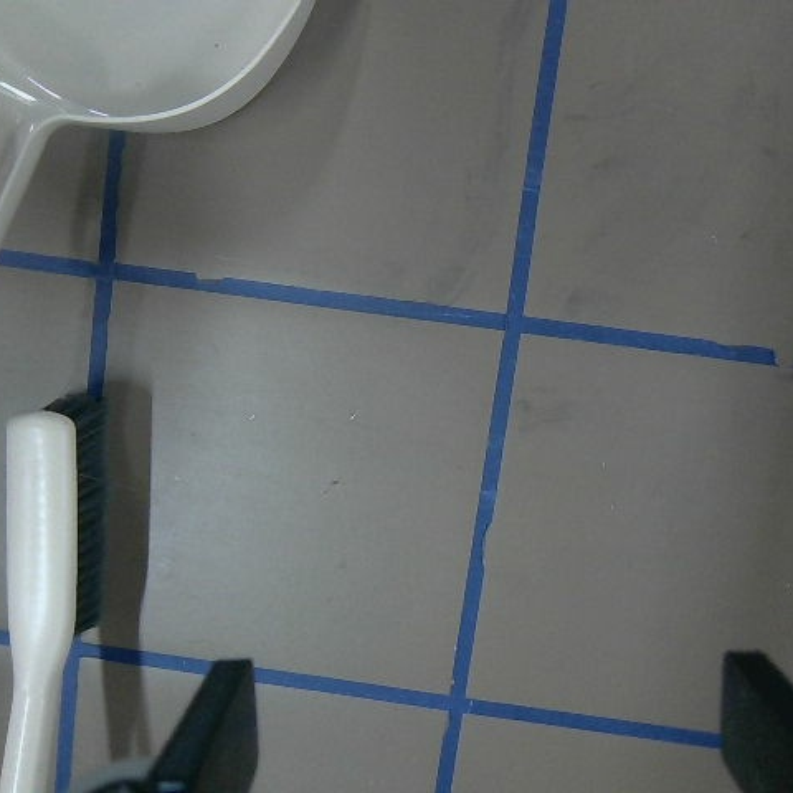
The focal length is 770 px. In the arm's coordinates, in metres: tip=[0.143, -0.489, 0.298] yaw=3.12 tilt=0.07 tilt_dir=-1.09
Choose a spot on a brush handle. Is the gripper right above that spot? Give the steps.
Brush handle: pixel (42, 438)
Spot straight below the gripper: (470, 471)
Offset right in the picture ≈ -0.231 m
Offset up in the picture ≈ 0.029 m
Picture right, in the arm's axes = (cos(yaw), sin(yaw)) = (cos(3.12), sin(3.12)) = (-1.000, 0.022)
Picture up, in the arm's axes = (-sin(yaw), cos(yaw)) = (-0.022, -1.000)
Move = offset right * picture right + offset up * picture up = -0.231 * (-1.000, 0.022) + 0.029 * (-0.022, -1.000) = (0.230, -0.034) m
Goal = tip + move = (0.143, -0.489) + (0.230, -0.034) = (0.373, -0.523) m
Distance to move = sqrt(0.230^2 + (-0.034)^2) = 0.232 m
Lined up (within 0.02 m)? 0.232 >= 0.02, so no
